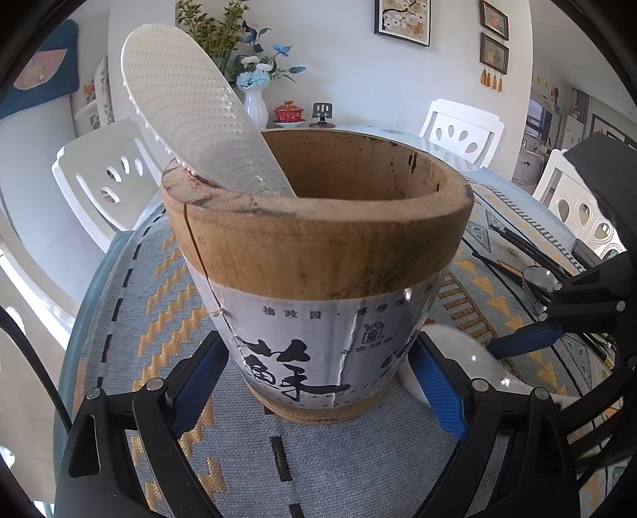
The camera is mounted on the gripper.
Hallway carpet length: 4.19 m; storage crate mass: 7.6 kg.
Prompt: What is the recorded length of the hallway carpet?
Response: The recorded length of the hallway carpet is 4.19 m.

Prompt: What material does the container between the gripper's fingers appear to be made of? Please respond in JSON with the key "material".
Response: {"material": "wood"}

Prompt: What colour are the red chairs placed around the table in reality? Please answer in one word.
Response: White

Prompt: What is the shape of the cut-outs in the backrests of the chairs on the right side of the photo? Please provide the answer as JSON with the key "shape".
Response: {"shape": "heart"}

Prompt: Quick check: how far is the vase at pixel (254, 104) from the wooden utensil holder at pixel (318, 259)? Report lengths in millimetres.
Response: 834

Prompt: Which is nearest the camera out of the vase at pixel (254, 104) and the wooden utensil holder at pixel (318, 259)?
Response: wooden utensil holder

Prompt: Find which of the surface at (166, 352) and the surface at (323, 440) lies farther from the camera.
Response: surface at (166, 352)

